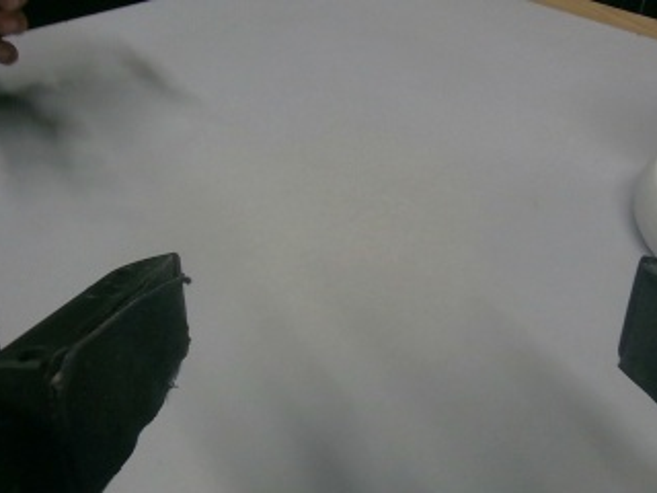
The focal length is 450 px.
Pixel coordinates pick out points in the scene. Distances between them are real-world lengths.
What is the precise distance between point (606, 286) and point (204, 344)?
186 millimetres

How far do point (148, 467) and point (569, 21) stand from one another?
46.6 centimetres

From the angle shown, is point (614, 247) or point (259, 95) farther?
point (259, 95)

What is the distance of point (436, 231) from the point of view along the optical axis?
233 millimetres

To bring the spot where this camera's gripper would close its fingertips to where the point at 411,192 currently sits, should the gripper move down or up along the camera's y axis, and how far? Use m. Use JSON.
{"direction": "up", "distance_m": 0.038}

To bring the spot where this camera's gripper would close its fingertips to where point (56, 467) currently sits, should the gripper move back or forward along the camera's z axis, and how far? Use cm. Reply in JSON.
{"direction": "back", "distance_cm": 5.4}

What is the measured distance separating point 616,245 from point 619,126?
0.114 m

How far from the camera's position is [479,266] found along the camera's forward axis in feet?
0.707

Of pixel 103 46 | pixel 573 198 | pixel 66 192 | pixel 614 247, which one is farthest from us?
pixel 103 46

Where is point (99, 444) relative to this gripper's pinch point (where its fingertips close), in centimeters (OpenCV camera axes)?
(-4.7, 2.1, -4.9)

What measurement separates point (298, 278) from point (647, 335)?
0.161m

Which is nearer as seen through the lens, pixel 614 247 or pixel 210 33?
pixel 614 247

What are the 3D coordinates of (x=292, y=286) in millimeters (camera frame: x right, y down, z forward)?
(-17, 19, 218)

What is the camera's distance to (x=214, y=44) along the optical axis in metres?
0.412

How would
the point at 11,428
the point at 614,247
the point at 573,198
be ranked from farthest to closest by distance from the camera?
1. the point at 573,198
2. the point at 614,247
3. the point at 11,428

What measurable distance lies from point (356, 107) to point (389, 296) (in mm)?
168

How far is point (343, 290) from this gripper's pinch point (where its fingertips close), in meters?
0.103

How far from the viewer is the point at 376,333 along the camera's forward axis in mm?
195

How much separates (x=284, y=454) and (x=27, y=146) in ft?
0.932

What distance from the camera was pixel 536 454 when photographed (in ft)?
0.509

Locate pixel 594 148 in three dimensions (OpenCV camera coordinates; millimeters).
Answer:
(167, -61, 269)

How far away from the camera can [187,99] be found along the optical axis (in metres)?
0.348

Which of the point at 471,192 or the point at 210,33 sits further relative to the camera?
the point at 210,33

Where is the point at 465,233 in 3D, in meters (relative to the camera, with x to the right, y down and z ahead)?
(0.072, -0.007, 0.231)

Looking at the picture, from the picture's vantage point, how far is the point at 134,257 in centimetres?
23.9

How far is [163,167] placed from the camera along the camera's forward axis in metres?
0.291

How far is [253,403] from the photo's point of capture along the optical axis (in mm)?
179
